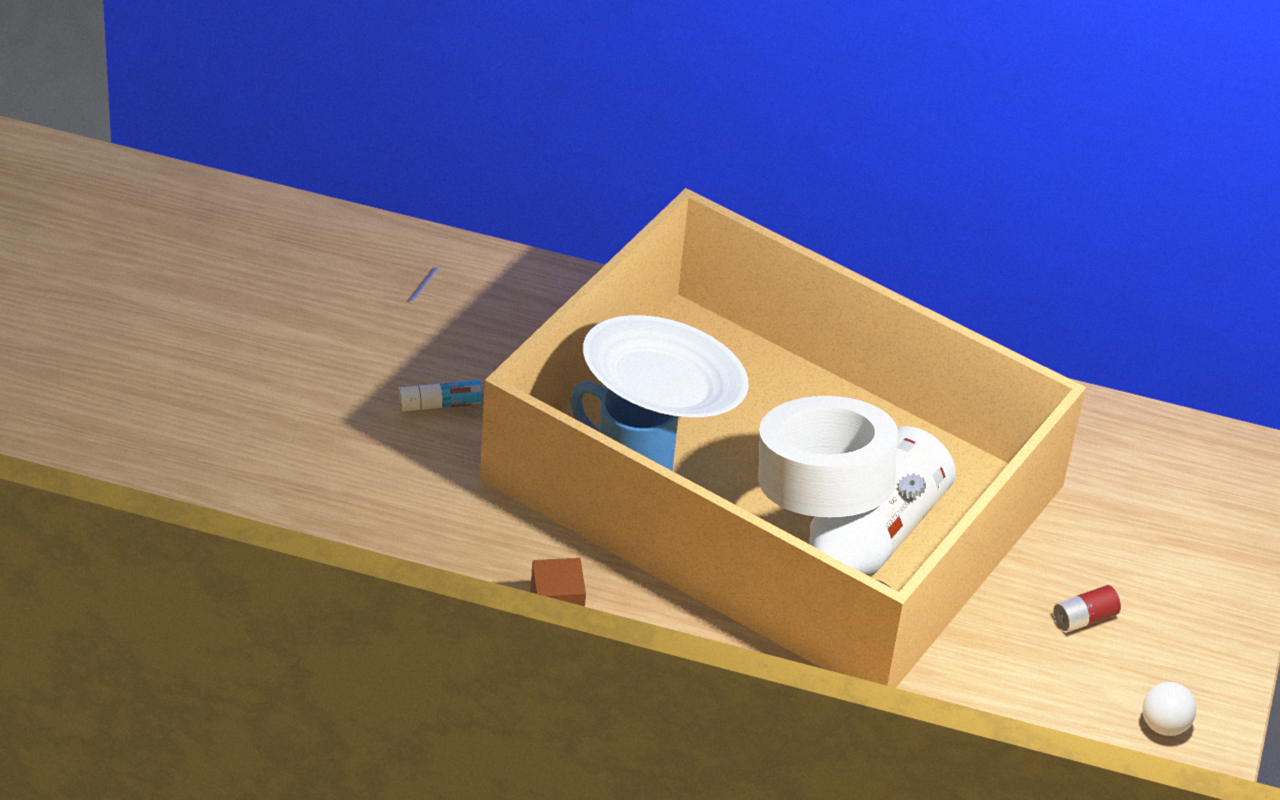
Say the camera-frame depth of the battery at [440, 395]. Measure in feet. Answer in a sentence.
The battery at [440, 395] lies at roughly 9.4 ft from the camera.
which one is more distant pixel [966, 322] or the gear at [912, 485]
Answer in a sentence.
Between pixel [966, 322] and the gear at [912, 485], the greater distance from the camera belongs to pixel [966, 322].
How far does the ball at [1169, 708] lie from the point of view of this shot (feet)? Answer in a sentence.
The distance from the camera to the ball at [1169, 708] is 8.7 ft.
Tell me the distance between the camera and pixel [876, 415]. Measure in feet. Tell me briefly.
Looking through the camera, pixel [876, 415] is about 9.0 ft away.
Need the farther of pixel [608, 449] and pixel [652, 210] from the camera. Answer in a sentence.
Depth comparison of pixel [608, 449] and pixel [652, 210]: the farther is pixel [652, 210].
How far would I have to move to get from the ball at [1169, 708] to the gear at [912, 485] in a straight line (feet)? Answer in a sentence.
The gear at [912, 485] lies at a distance from the ball at [1169, 708] of about 0.9 ft.
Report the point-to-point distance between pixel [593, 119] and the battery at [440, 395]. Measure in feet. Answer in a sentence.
Between pixel [593, 119] and the battery at [440, 395], the distance is 1.9 ft.
